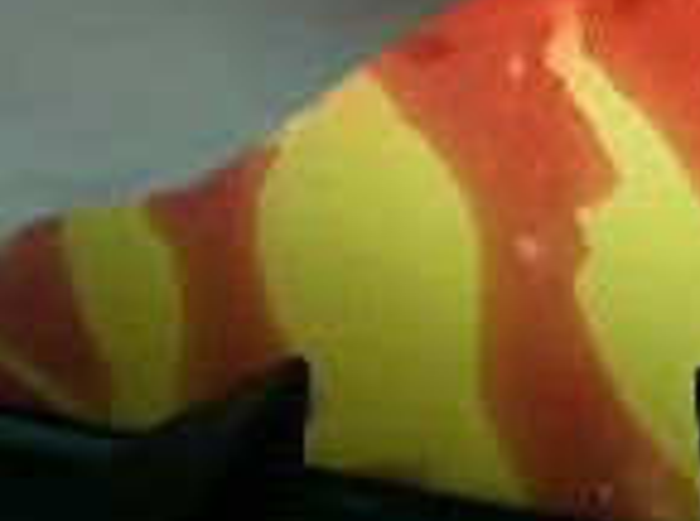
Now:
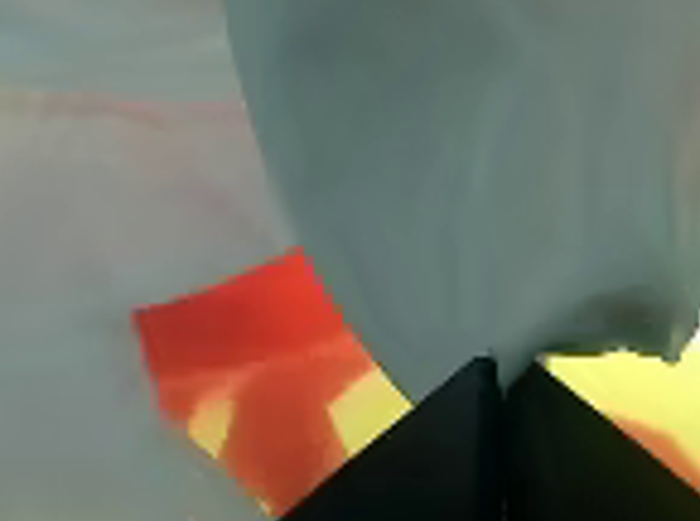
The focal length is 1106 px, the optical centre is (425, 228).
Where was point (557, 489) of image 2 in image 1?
on the gripper
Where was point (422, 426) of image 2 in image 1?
on the gripper
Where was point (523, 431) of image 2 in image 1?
on the gripper
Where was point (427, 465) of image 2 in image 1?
on the gripper
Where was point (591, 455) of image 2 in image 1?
on the gripper
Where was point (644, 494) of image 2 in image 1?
on the gripper
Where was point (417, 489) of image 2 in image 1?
on the gripper
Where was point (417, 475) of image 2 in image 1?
on the gripper
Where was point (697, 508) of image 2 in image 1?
on the gripper
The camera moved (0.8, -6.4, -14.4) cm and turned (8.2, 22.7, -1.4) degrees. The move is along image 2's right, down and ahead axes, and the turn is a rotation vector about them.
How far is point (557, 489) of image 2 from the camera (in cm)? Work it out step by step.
Match in image 1: it moves with the camera, so can't triangulate
Estimated depth: about 12.2 cm
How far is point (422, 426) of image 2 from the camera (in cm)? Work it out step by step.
Match in image 1: it moves with the camera, so can't triangulate
Estimated depth: about 13.6 cm
